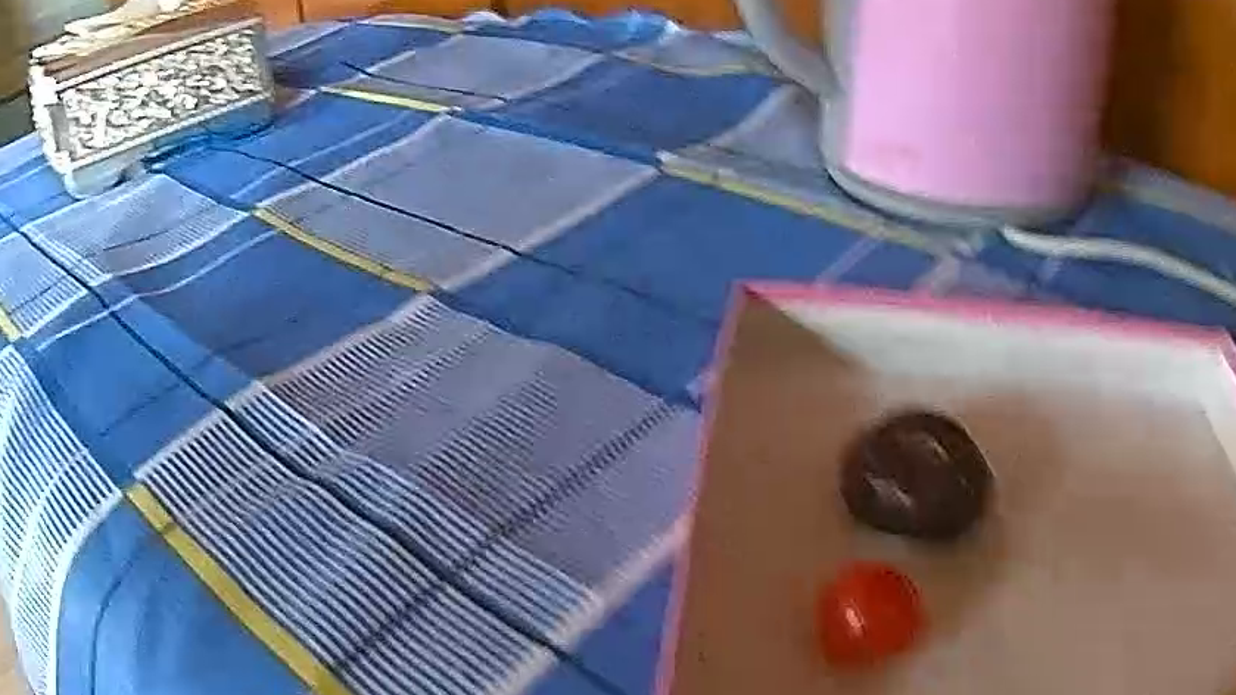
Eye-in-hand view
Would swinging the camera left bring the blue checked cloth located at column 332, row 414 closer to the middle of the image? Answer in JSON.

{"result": "yes"}

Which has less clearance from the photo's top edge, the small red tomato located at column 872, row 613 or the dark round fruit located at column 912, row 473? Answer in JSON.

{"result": "the dark round fruit"}

